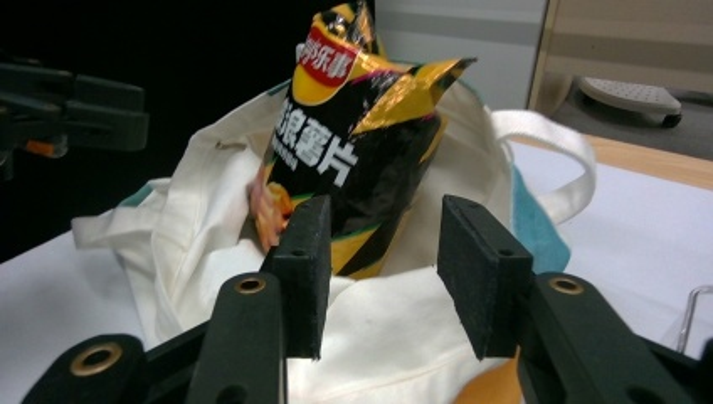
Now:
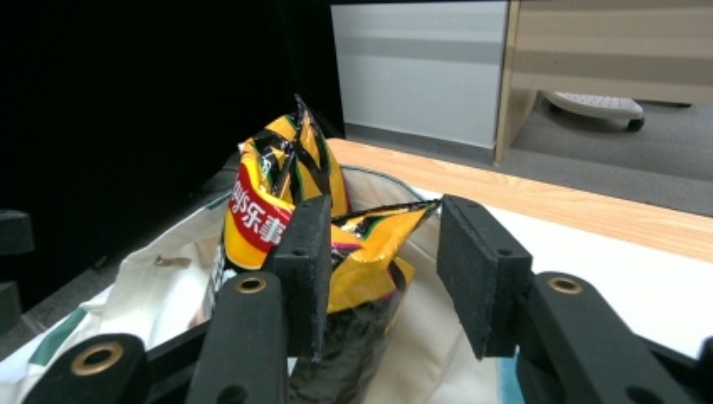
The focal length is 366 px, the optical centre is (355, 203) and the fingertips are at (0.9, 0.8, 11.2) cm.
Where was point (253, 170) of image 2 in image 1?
[322, 27]
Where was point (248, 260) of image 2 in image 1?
[314, 96]
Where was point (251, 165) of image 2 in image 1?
[321, 25]
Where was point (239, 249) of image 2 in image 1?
[307, 90]
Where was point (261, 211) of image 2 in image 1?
[331, 51]
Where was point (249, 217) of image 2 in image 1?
[319, 60]
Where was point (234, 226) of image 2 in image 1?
[304, 72]
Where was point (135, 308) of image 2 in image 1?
[196, 184]
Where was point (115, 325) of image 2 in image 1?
[179, 195]
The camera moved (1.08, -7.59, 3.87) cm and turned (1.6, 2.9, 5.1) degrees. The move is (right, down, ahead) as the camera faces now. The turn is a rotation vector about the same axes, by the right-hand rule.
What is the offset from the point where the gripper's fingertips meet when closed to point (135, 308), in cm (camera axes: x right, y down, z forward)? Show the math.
Match in image 1: (196, 184)
Lens distortion: small
Corrected for the turn = (196, 184) rotated by (-1.6, -2.9, -5.1) degrees = (173, 209)
Disparity in y = 209 − 308 = -99 px
Pixels from centre = 209 − 203 = 6 px
Depth = (focal length × move down − pixels from centre × move ahead) / disparity = (366 × (-7.59) − 6 × 3.87) / (-99) = (-2777.94 − 23.22) / (-99) = -2801.16 / (-99) = 28.3 cm
Right of the camera ≈ -17.2 cm
Down from the camera ≈ 8.3 cm
From the fingertips = (right, down, depth) − fingertips = (-17.2, 8.3, 28.3) − (0.9, 0.8, 11.2) = (-18.1, 7.5, 17.1) cm
Would the fingertips close on that exact spot? no
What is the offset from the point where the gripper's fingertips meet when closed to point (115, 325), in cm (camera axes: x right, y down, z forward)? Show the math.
Match in image 1: (179, 195)
Lens distortion: small
Corrected for the turn = (179, 195) rotated by (-1.6, -2.9, -5.1) degrees = (156, 222)
Disparity in y = 222 − 325 = -103 px
Pixels from centre = 222 − 203 = 19 px
Depth = (focal length × move down − pixels from centre × move ahead) / disparity = (366 × (-7.59) − 19 × 3.87) / (-103) = (-2777.94 − 73.53) / (-103) = -2851.47 / (-103) = 27.7 cm
Right of the camera ≈ -18.4 cm
Down from the camera ≈ 9.4 cm
From the fingertips = (right, down, depth) − fingertips = (-18.4, 9.4, 27.7) − (0.9, 0.8, 11.2) = (-19.3, 8.6, 16.5) cm
Would the fingertips close on that exact spot? no
